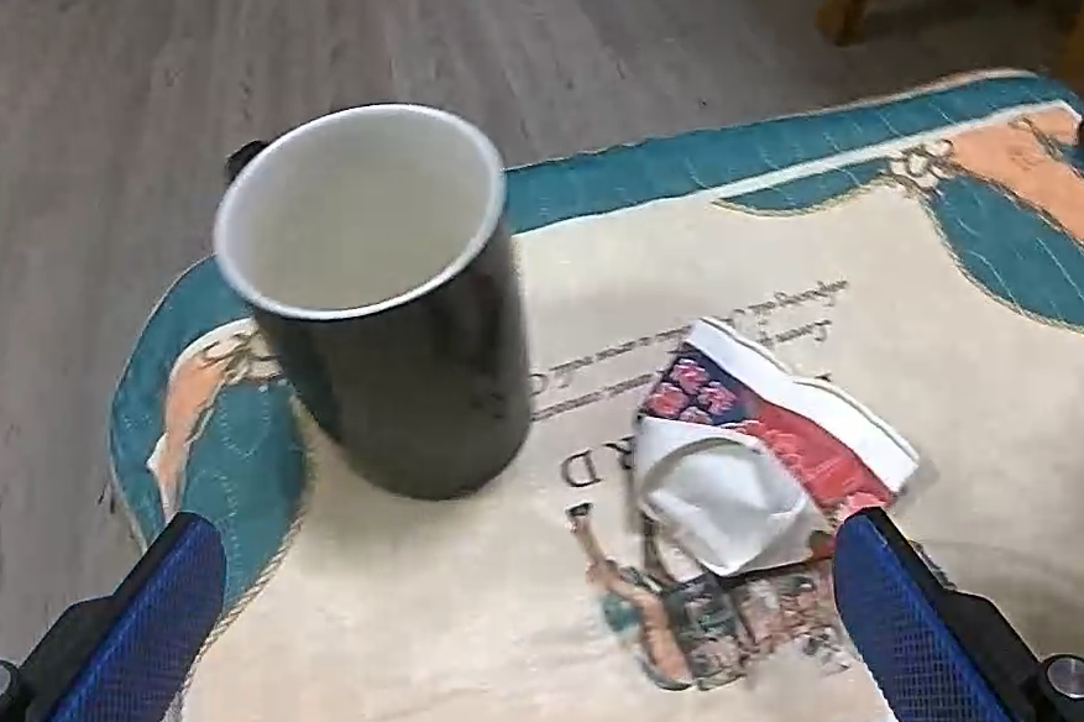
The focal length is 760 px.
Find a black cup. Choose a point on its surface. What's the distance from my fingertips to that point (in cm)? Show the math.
Where the fingertips would meet: at (528, 513), depth ≈ 13.1 cm
Black cup: at (362, 234), depth ≈ 23.9 cm
Ahead = object depth − fingertip depth = 23.9 − 13.1 = 10.8 cm
Right of the fingertips ≈ -5.3 cm
Down from the fingertips ≈ -6.1 cm
Distance = √(ahead² + right² + down²) = √(10.8² + (-5.3)² + (-6.1)²) = 13.5 cm
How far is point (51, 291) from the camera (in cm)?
68.5
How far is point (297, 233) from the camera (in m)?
0.223
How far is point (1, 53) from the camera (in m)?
1.066
